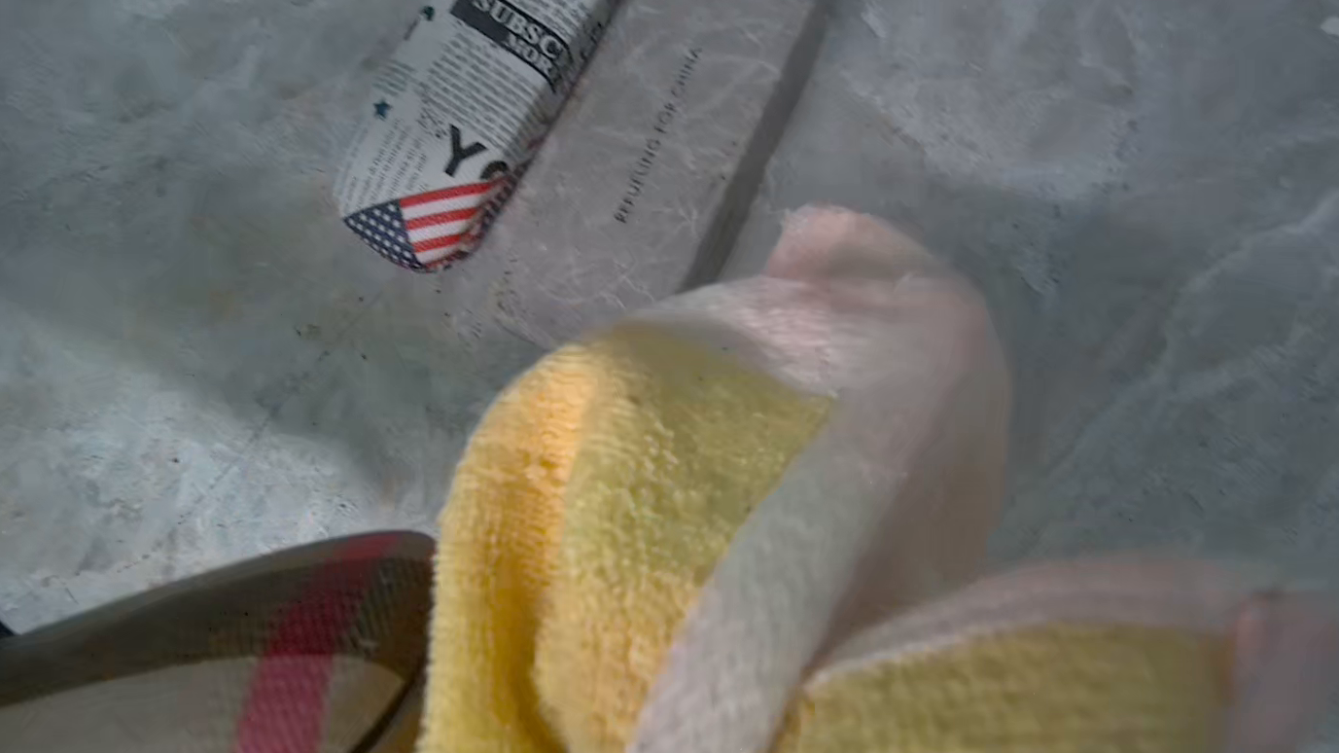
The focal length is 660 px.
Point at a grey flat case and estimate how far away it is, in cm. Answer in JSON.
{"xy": [659, 125], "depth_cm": 24.4}
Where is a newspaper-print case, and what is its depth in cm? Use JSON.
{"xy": [489, 73], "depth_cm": 26.2}
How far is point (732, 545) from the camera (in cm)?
7.6
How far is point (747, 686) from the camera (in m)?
0.07
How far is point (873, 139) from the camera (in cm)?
26.4
